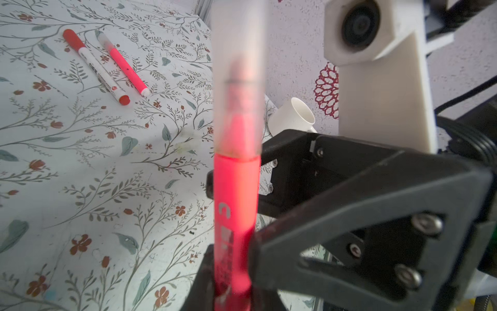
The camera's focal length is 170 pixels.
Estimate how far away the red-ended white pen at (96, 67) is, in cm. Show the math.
Real size ≈ 14.8 cm
Endpoints: (65, 30), (127, 104)
Size in pixels = √((127 − 65)² + (104 − 30)²) = 97 px
Depth = focal length × real size ÷ size in pixels = 170 × 14.8 ÷ 97 = 25.9 cm
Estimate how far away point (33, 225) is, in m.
0.163
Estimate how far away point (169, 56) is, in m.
0.405
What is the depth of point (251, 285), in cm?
6.3
